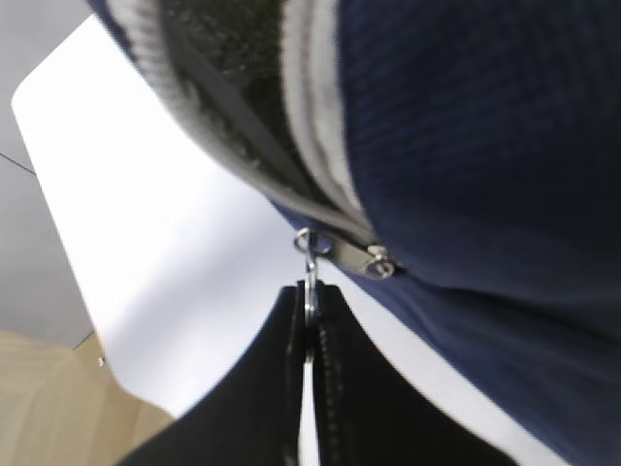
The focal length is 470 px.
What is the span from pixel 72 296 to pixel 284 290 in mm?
1280

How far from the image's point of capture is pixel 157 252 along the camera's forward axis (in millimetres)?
308

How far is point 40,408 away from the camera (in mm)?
1228

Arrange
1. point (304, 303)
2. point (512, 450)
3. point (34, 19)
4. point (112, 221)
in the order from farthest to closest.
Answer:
point (34, 19), point (112, 221), point (512, 450), point (304, 303)

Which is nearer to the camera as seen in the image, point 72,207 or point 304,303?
point 304,303

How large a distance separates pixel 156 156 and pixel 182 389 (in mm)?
175

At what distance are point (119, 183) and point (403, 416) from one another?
0.341 meters

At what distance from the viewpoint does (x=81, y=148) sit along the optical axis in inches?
16.18

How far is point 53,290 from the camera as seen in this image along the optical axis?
3.871 feet

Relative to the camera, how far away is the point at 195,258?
28.9 cm

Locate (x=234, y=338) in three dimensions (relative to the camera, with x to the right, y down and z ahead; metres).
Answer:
(-0.041, 0.065, 0.250)

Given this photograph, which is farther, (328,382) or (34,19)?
(34,19)

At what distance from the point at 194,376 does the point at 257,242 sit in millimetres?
78

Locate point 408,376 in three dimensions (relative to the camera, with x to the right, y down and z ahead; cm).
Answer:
(4.0, 6.8, 20.3)

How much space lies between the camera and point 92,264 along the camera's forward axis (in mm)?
332

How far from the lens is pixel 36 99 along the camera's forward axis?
48.8 cm

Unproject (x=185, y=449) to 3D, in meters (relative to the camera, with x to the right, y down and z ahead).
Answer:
(-0.015, 0.028, 0.058)

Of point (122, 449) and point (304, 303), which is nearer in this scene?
point (304, 303)

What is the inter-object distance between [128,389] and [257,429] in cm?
23.2

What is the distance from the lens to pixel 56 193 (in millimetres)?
399

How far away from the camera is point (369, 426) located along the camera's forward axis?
0.064 m

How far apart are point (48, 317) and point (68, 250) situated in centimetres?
103.1

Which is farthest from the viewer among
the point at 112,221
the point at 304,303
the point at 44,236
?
the point at 44,236
